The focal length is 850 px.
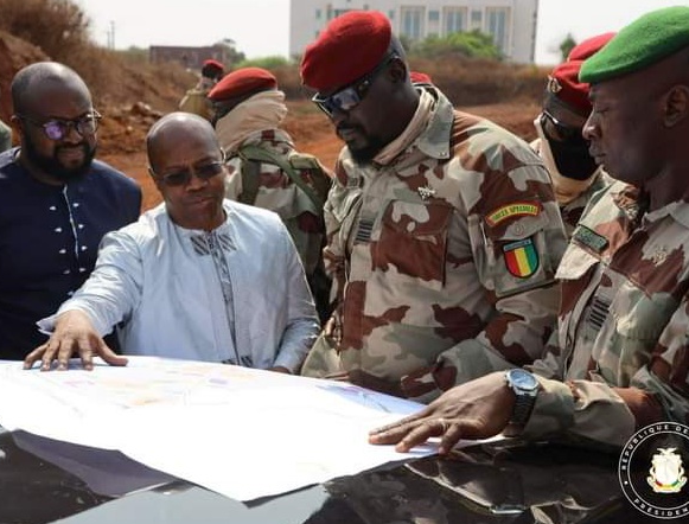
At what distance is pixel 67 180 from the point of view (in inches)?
122

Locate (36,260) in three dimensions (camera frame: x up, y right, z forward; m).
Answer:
(0.01, -1.07, 2.95)

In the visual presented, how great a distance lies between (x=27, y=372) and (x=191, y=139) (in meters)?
0.87

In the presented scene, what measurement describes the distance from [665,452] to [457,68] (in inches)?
1580

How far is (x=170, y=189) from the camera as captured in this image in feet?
8.35

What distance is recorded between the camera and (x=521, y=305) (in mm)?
2195

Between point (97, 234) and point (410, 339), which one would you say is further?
point (97, 234)

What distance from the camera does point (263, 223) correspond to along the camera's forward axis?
273cm

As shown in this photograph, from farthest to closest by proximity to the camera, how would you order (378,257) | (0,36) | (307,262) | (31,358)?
(0,36) > (307,262) > (378,257) > (31,358)

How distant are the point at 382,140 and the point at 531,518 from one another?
1.41 m

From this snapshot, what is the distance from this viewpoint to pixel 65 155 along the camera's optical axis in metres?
3.03

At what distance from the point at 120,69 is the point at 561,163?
1022 inches

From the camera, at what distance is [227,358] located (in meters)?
2.48

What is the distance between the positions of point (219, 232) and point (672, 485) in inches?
64.1

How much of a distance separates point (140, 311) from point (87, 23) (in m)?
22.4

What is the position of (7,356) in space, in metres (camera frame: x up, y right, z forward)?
(-0.32, -1.16, 2.90)

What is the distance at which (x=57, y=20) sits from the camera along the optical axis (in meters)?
22.2

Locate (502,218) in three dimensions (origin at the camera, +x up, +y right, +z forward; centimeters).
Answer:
(11, 41, 220)

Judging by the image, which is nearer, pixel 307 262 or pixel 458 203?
pixel 458 203

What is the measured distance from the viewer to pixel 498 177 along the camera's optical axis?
223 centimetres

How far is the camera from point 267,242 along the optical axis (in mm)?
2692

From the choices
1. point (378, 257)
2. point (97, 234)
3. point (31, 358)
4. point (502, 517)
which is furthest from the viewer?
point (97, 234)

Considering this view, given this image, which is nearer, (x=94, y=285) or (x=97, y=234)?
(x=94, y=285)
